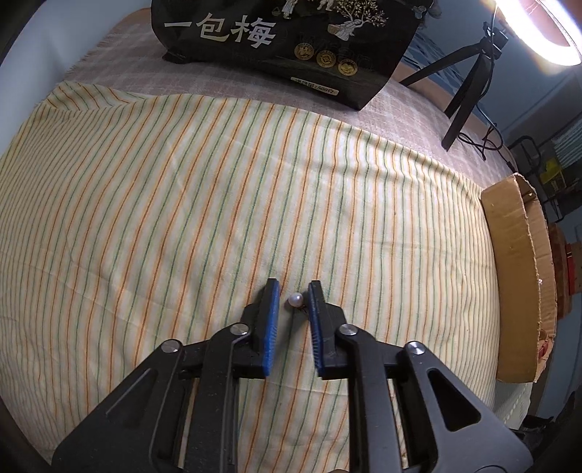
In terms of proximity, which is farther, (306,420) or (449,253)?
(449,253)

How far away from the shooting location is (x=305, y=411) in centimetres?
10.2

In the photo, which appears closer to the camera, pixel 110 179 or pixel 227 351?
pixel 227 351

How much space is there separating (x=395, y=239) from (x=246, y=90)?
17.5 centimetres

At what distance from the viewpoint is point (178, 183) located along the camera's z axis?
0.124 metres

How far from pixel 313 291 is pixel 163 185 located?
4.27 inches

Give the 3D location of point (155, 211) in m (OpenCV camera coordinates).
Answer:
(-0.081, -0.011, 0.115)

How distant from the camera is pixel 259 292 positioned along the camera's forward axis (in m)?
0.119

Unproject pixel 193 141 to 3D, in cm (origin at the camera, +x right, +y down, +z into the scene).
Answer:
(-6.7, -6.1, 13.5)

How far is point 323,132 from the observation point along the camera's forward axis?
0.550ft

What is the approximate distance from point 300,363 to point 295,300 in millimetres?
38

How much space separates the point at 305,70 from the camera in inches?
6.45

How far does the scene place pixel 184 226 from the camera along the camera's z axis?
11.8 cm

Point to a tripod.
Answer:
[469,87]

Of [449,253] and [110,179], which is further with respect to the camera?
[449,253]

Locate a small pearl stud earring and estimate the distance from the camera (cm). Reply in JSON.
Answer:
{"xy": [295, 300], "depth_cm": 12.1}

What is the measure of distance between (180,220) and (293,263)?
0.071 metres

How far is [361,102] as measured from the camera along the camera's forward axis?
189mm

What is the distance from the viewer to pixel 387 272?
0.476 feet

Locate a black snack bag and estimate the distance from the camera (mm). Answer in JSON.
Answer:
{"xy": [287, 40], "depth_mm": 141}
